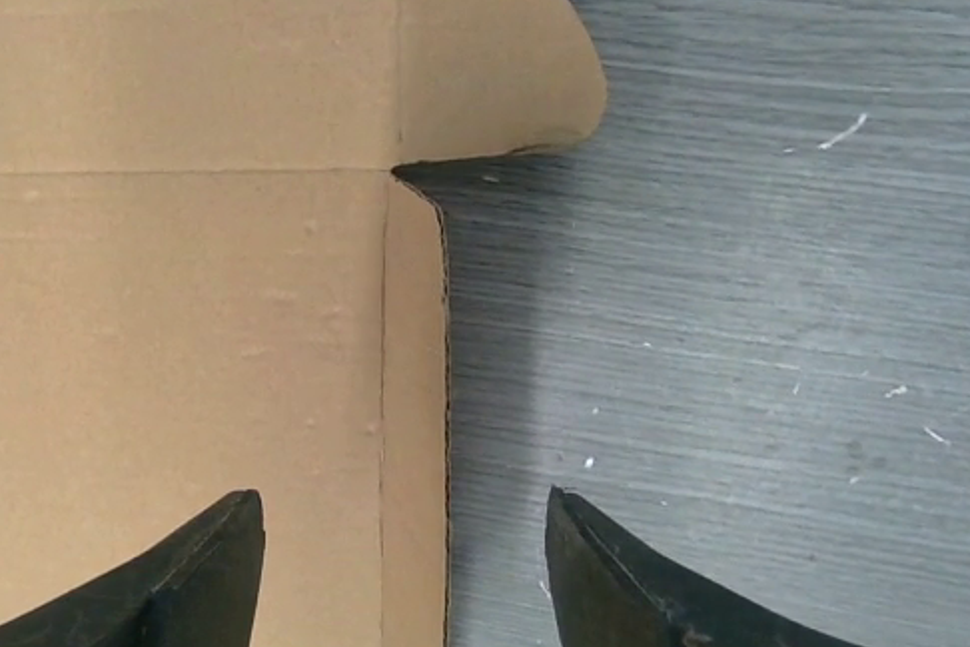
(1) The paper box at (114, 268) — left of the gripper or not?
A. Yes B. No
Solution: A
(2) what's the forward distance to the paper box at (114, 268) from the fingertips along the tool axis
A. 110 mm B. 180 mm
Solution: A
